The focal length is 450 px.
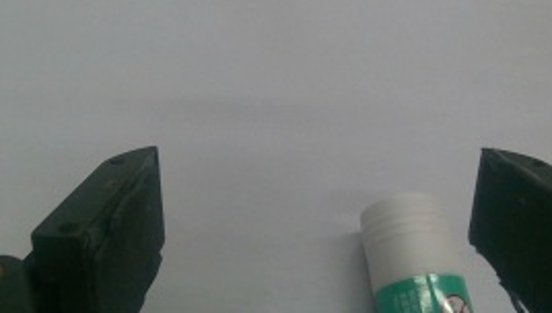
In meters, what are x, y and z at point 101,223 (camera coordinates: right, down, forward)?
(-0.029, 0.011, 0.073)

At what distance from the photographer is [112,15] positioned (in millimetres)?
196

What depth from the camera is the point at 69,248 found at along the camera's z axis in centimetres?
6.7

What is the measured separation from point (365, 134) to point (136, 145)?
88mm

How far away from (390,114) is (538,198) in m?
0.121

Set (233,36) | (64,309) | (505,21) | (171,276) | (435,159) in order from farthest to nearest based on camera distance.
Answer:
(505,21) > (233,36) > (435,159) > (171,276) > (64,309)

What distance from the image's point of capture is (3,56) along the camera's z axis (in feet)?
0.569

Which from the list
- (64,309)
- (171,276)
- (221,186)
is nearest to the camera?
(64,309)

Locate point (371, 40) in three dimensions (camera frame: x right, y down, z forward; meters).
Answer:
(0.045, -0.055, 0.214)

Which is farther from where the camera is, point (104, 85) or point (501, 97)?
point (501, 97)

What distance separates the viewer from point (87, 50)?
0.597 ft

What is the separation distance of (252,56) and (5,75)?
9.7 cm

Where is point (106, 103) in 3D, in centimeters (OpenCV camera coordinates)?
(-6.4, -2.0, 16.8)

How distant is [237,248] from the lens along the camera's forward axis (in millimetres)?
143

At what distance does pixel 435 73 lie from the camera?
208mm

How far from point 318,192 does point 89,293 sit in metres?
0.102

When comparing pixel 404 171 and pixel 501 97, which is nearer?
pixel 404 171

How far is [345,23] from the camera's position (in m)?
0.218

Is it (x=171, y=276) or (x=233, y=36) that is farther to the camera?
(x=233, y=36)

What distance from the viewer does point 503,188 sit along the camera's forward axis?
0.254ft

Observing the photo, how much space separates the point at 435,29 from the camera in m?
0.227

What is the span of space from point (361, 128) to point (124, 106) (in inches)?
3.64

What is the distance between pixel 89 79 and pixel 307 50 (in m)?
0.093
